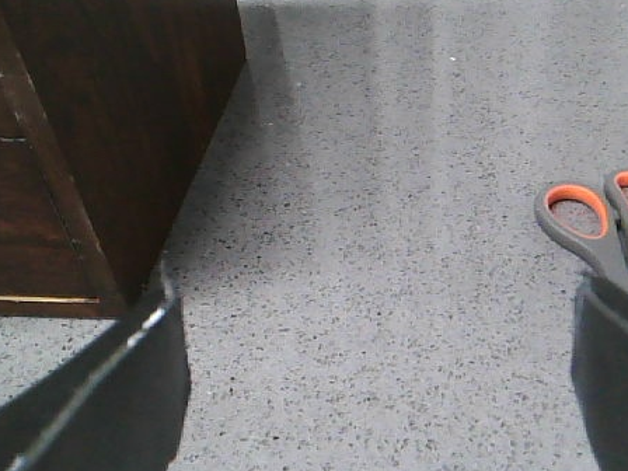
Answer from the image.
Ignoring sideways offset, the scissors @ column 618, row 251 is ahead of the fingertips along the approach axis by 206 mm.
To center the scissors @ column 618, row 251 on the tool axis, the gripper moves 123 mm to the right and 101 mm down.
